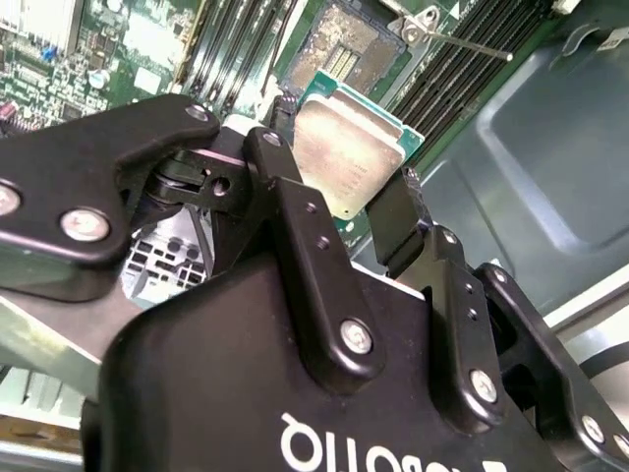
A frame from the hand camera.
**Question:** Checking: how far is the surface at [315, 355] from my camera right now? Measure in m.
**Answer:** 0.065

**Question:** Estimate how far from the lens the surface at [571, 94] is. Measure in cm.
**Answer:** 19.3

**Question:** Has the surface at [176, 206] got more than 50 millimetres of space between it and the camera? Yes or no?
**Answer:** Yes

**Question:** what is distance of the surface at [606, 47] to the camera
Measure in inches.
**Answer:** 7.2

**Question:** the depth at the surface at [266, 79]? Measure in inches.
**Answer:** 9.1

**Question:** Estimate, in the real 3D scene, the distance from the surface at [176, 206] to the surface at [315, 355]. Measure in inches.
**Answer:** 2.7

